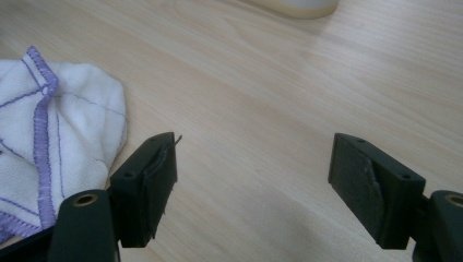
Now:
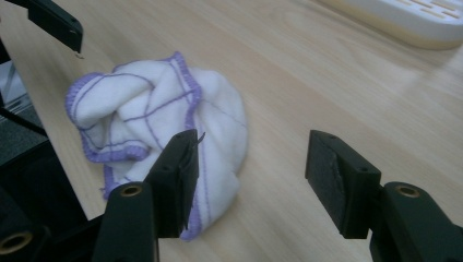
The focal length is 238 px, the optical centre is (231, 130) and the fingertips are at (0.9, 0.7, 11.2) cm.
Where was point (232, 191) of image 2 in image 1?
[94, 180]
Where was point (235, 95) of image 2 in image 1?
[112, 85]
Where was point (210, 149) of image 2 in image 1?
[67, 140]
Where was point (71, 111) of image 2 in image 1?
out of view
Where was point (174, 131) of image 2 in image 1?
[24, 129]
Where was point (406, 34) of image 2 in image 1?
[285, 7]
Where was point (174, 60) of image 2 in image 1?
[26, 55]
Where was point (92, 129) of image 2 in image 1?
out of view
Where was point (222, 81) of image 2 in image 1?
[93, 72]
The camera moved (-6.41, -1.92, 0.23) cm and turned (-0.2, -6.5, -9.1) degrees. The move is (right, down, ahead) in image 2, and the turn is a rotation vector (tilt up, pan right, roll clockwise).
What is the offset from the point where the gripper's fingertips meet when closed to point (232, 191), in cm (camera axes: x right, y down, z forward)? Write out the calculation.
In image 1: (94, 180)
Lens distortion: small
Corrected for the turn = (94, 180) rotated by (0.2, 6.5, 9.1) degrees = (122, 157)
Disparity in x = 122 − 232 = -110 px
Pixels from centre = 122 − 231 = -109 px
Depth = (focal length × move right − pixels from centre × move ahead) / disparity = (238 × (-6.41) − (-109) × 0.23) / (-110) = (-1525.58 − (-25.07)) / (-110) = -1500.51 / (-110) = 13.6 cm
Right of the camera = (x − centre x) × depth / focal length = (232 − 231) × 13.6 / 238 = 0.1 cm
Down from the camera = (y − centre y) × depth / focal length = (191 − 130) × 13.6 / 238 = 3.5 cm
Offset = (right, down, depth) − fingertips = (0.1, 3.5, 13.6) − (0.9, 0.7, 11.2) = (-0.8, 2.8, 2.4) cm
Between the fingers? no
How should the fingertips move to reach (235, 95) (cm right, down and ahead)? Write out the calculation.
In image 1: (112, 85)
Lens distortion: small
Corrected for the turn = (112, 85) rotated by (0.2, 6.5, 9.1) degrees = (152, 71)
Disparity in x = 152 − 235 = -83 px
Pixels from centre = 152 − 231 = -79 px
Depth = (focal length × move right − pixels from centre × move ahead) / disparity = (238 × (-6.41) − (-79) × 0.23) / (-83) = (-1525.58 − (-18.17)) / (-83) = -1507.41 / (-83) = 18.2 cm
Right of the camera = (x − centre x) × depth / focal length = (235 − 231) × 18.2 / 238 = 0.3 cm
Down from the camera = (y − centre y) × depth / focal length = (95 − 130) × 18.2 / 238 = -2.7 cm
Offset = (right, down, depth) − fingertips = (0.3, -2.7, 18.2) − (0.9, 0.7, 11.2) = (-0.6, -3.4, 7.0) cm
Between the fingers? no
